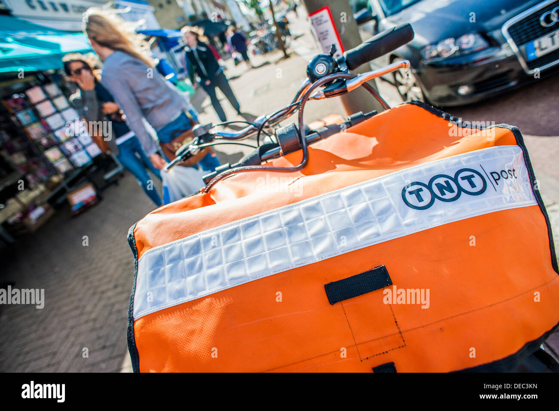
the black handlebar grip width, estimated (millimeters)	27
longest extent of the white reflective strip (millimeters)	415
